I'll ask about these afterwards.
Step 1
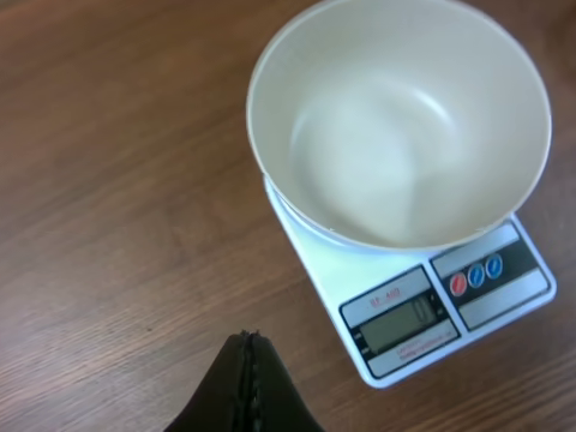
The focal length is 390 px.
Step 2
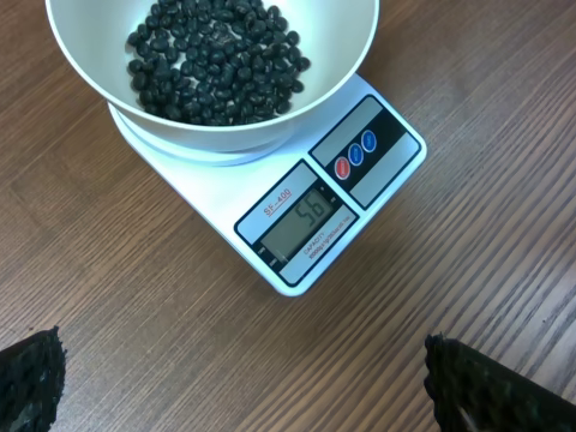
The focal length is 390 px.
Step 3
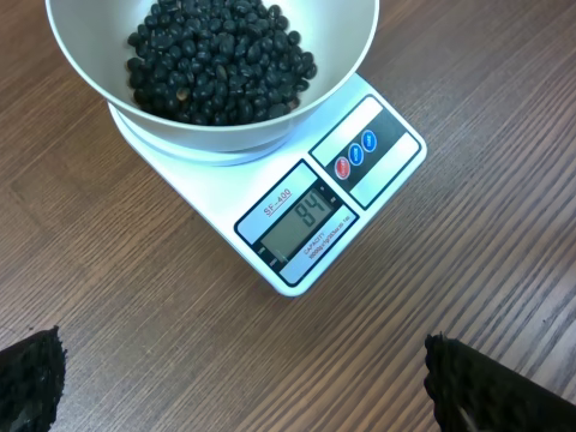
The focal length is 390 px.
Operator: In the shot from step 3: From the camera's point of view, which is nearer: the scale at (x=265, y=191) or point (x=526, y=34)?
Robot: the scale at (x=265, y=191)
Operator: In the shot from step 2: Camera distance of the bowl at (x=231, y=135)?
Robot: 18.0 centimetres
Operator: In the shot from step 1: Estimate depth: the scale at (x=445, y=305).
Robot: 28.0 centimetres
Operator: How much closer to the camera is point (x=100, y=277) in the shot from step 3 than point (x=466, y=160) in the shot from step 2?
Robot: 6.4 centimetres
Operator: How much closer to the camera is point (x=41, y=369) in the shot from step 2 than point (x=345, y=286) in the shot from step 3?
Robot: 19.1 centimetres
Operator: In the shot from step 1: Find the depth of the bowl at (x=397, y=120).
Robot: 29.1 centimetres
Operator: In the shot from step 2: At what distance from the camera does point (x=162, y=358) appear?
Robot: 24.2 centimetres
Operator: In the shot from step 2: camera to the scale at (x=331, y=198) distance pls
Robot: 26.5 centimetres
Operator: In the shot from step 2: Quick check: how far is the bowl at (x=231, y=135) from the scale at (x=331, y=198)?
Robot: 10.5 centimetres
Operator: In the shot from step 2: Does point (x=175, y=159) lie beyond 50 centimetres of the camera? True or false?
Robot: false
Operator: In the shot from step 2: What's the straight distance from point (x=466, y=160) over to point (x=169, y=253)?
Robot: 23.3 centimetres
